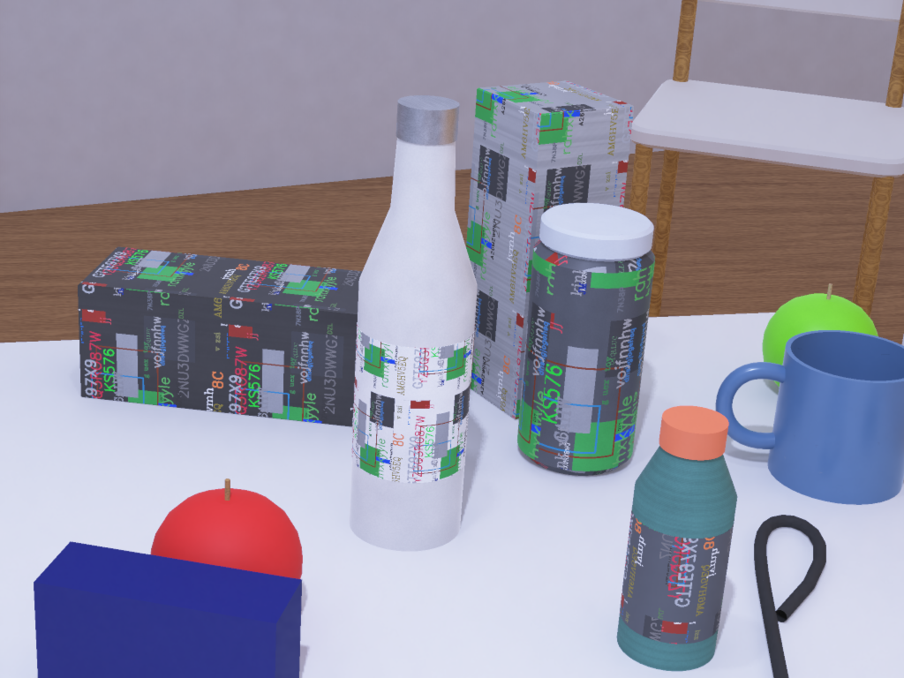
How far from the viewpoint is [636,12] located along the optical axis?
156.62 inches

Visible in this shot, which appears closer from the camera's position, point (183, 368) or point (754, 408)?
point (183, 368)

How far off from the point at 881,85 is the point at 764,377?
381.2 centimetres

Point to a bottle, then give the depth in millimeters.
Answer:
[679,545], 700 millimeters

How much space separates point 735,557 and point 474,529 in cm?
14.0

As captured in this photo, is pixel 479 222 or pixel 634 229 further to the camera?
pixel 479 222

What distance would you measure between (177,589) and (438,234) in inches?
8.54

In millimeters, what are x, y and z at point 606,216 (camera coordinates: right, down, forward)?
(88, -69, 882)

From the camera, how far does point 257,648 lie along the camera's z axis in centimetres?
64.6

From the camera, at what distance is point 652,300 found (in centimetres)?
299.6

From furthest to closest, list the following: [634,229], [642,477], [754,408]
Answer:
[754,408], [634,229], [642,477]

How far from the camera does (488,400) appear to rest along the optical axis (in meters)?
0.994

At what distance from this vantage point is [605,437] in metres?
0.893

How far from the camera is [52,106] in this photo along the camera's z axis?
3.324m

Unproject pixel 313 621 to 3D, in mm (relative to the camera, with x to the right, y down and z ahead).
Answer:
(-66, 135, 745)

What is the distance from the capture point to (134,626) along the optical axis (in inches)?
25.77

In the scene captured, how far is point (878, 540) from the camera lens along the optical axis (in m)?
0.855

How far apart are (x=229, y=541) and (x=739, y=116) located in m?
2.051
